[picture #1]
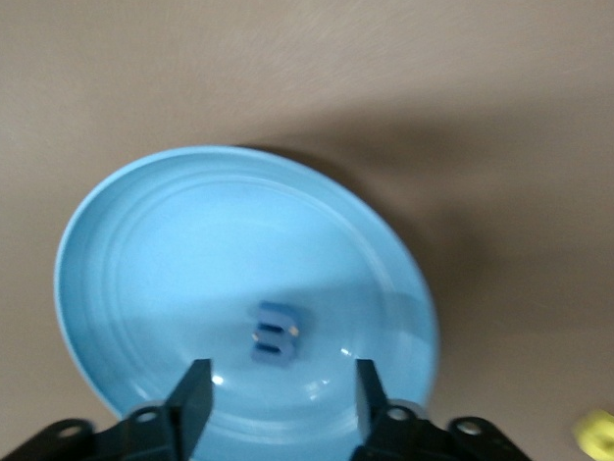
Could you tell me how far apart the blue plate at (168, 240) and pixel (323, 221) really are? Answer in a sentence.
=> Measured in 3D, the distance from the blue plate at (168, 240) to pixel (323, 221) is 8.4 cm.
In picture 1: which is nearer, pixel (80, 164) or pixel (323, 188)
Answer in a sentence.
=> Of pixel (323, 188) and pixel (80, 164), the one nearer the lens is pixel (323, 188).
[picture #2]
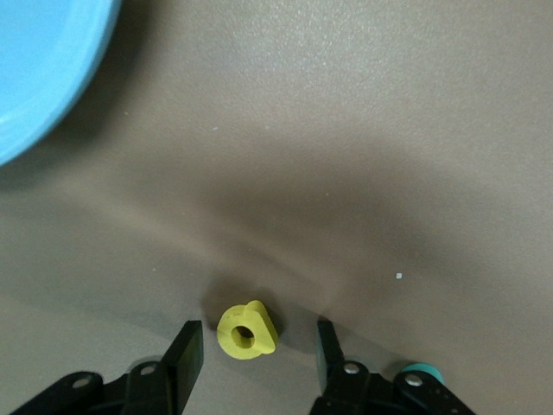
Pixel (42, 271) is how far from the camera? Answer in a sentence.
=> Pixel (42, 271) sits 15.8 cm from the camera.
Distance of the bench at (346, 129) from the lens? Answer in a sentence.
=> The estimated depth of the bench at (346, 129) from the camera is 12.6 cm.
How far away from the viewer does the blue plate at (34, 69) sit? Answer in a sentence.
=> Judging by eye, the blue plate at (34, 69) is 12.0 cm from the camera.
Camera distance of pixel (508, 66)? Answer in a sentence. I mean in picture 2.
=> Pixel (508, 66) sits 11.5 cm from the camera.
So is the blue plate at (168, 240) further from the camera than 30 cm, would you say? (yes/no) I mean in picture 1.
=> No
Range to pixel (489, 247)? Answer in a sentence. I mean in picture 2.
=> The distance between the camera and pixel (489, 247) comes out to 13.4 cm.
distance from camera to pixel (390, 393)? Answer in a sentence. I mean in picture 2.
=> Pixel (390, 393) sits 10.7 cm from the camera.
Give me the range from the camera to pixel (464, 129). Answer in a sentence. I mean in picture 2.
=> Pixel (464, 129) sits 12.2 cm from the camera.
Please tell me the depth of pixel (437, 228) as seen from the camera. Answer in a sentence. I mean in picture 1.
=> The camera is separated from pixel (437, 228) by 18.1 cm.
